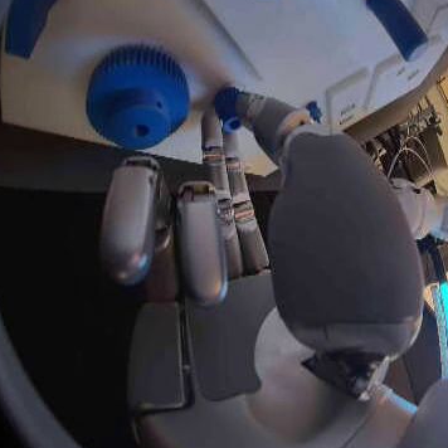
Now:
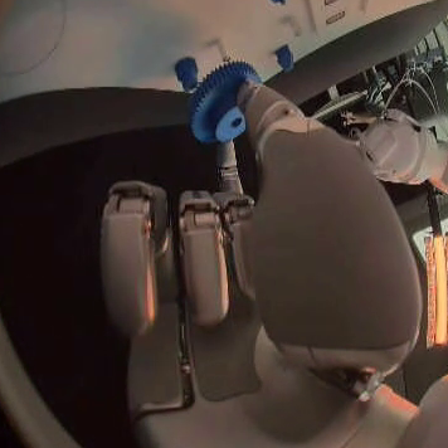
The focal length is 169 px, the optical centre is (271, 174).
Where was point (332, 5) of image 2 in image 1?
[345, 114]
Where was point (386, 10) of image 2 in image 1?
[382, 104]
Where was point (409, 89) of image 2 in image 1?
[404, 154]
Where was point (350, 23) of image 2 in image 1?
[355, 118]
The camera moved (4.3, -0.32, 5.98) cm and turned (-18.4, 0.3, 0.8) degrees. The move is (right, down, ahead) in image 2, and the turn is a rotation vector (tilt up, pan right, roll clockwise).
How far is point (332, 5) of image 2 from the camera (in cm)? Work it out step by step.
Match in image 1: (345, 114)
Lens distortion: too large to triangulate
Depth by eye ≈ 13.3 cm
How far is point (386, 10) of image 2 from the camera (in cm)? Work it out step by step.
Match in image 1: (382, 104)
Lens distortion: too large to triangulate
Depth by eye ≈ 16.0 cm
